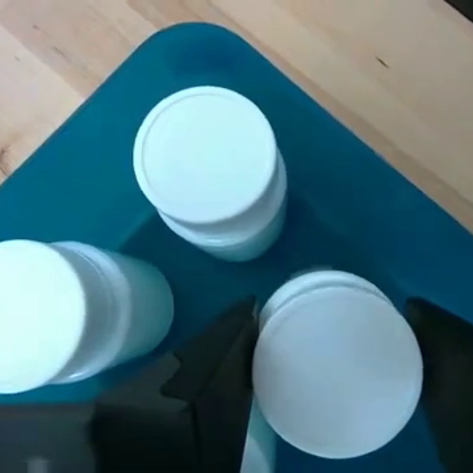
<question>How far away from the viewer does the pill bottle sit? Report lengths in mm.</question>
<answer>85</answer>
